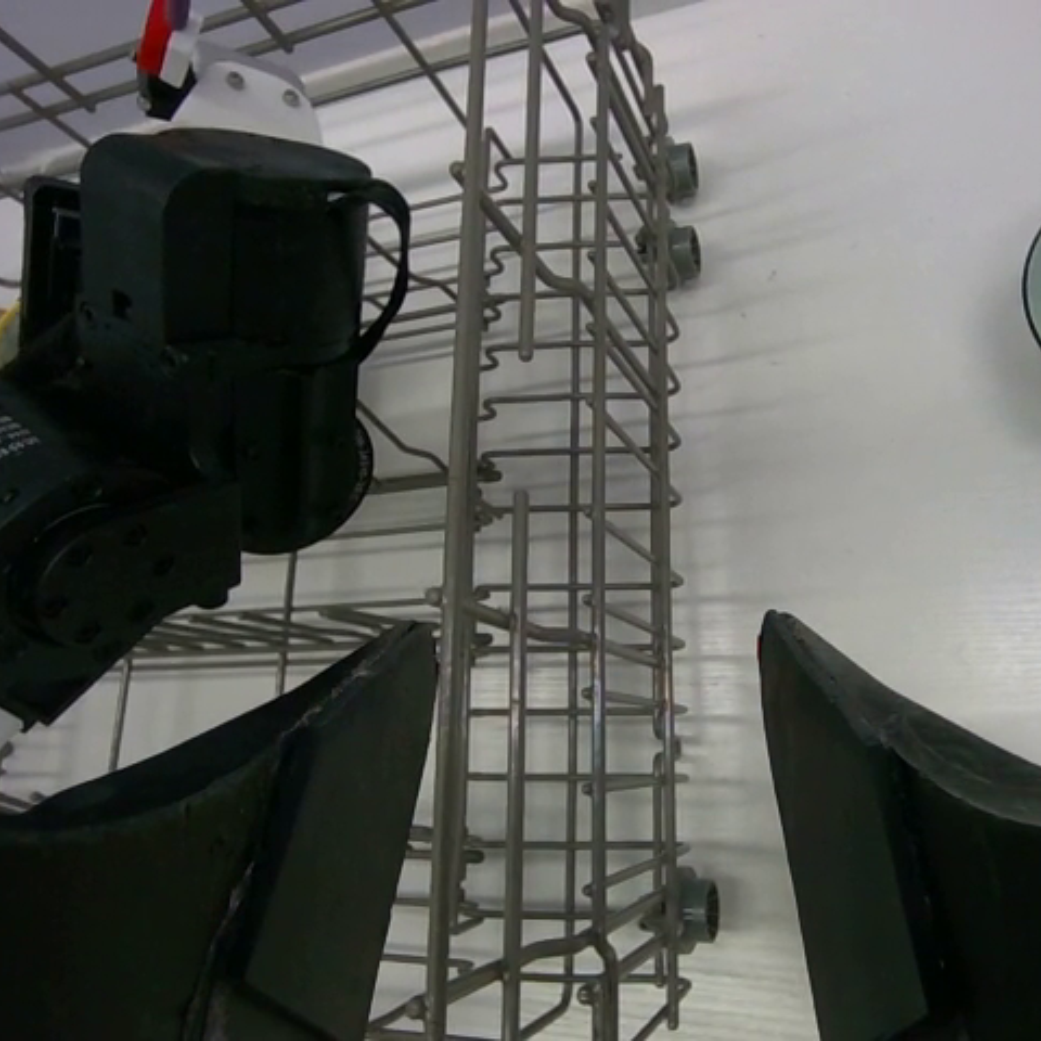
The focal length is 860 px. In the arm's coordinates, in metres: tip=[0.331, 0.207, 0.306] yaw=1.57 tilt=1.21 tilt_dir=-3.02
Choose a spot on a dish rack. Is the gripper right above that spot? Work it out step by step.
Dish rack: pixel (551, 909)
Spot straight below the gripper: (814, 740)
Gap right in the picture ≈ -0.126 m
Gap up in the picture ≈ -0.074 m
Picture right, in the arm's axes = (cos(yaw), sin(yaw)) = (cos(1.57), sin(1.57)) = (0.001, 1.000)
Picture up, in the arm's axes = (-sin(yaw), cos(yaw)) = (-1.000, 0.001)
Move = gap right × picture right + gap up × picture up = -0.126 × (0.001, 1.000) + (-0.074) × (-1.000, 0.001) = (0.074, -0.126) m
Target = tip + move = (0.331, 0.207) + (0.074, -0.126) = (0.405, 0.081) m
Length of the move = √(0.074² + (-0.126)²) = 0.146 m
Lined up (within 0.02 m)? 0.146 ≥ 0.02, so no
